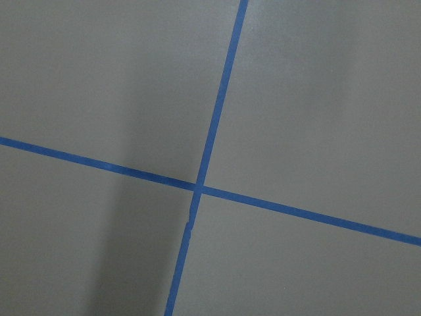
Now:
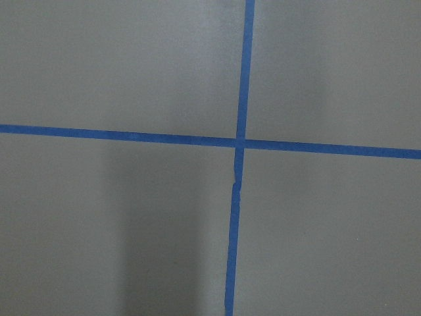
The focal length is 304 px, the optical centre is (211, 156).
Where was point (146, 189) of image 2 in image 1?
[110, 214]
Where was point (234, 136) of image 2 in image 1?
[194, 181]
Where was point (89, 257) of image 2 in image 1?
[51, 265]
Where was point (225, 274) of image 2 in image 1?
[167, 298]
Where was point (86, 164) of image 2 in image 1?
[61, 183]
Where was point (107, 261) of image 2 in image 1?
[67, 271]
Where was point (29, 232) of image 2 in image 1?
[2, 233]
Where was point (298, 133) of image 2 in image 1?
[250, 189]
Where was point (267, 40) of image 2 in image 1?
[236, 103]
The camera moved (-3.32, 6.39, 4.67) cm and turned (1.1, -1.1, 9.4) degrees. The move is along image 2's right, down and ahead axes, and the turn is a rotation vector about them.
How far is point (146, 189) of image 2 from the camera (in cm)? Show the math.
Same point in image 1: (110, 214)
Lens distortion: small
With the camera's turn undone = (110, 214) rotated by (-1.1, 1.1, -9.4) degrees = (127, 235)
Parallax in y = 235 - 189 = 46 px
Pixels from centre = 235 - 156 = 79 px
Depth = (focal length × move down - pixels from centre × move ahead) / parallax = (304 × 6.39 - 79 × 4.67) / 46 = (1942.56 - 368.93) / 46 = 1573.63 / 46 = 34.2 cm
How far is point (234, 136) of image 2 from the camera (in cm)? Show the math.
Same point in image 1: (194, 181)
Lens distortion: small
With the camera's turn undone = (194, 181) rotated by (-1.1, 1.1, -9.4) degrees = (205, 189)
Parallax in y = 189 - 136 = 53 px
Pixels from centre = 189 - 156 = 33 px
Depth = (focal length × move down - pixels from centre × move ahead) / parallax = (304 × 6.39 - 33 × 4.67) / 53 = (1942.56 - 154.11) / 53 = 1788.45 / 53 = 33.7 cm
